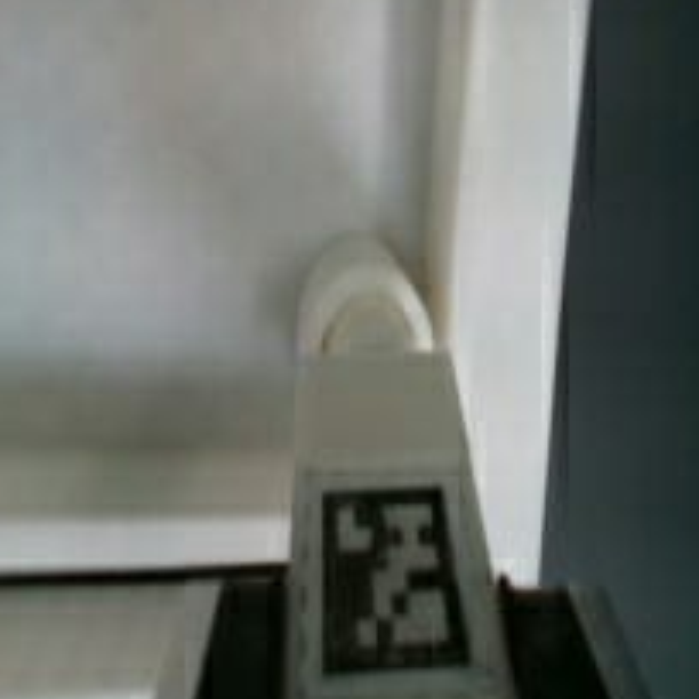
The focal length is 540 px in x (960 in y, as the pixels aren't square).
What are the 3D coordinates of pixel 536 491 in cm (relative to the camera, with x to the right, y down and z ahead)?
(4.7, 2.0, 13.7)

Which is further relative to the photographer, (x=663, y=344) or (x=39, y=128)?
(x=663, y=344)

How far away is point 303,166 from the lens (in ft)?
0.47

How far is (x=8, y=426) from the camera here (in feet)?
0.48

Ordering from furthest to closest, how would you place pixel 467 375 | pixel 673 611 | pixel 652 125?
pixel 673 611, pixel 652 125, pixel 467 375

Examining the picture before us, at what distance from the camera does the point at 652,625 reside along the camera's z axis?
18.1cm

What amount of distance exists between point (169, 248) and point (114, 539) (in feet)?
0.16

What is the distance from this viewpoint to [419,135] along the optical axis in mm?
146

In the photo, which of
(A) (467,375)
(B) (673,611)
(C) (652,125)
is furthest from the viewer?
(B) (673,611)

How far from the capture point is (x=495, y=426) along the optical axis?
133 mm

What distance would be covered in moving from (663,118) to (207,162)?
129 millimetres

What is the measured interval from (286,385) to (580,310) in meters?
0.09

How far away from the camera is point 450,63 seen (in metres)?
0.13

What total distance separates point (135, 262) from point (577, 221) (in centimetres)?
12.4

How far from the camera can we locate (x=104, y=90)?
5.39 inches

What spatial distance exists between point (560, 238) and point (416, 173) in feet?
0.13

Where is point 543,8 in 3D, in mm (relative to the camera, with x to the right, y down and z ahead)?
(43, -42, 119)

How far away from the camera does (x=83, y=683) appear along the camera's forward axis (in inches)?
5.18

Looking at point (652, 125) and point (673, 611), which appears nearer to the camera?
point (652, 125)

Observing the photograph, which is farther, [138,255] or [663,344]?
[663,344]

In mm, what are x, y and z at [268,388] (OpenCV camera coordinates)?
(-23, 6, 153)

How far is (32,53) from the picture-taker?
134 mm

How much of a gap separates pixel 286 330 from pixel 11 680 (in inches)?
3.19
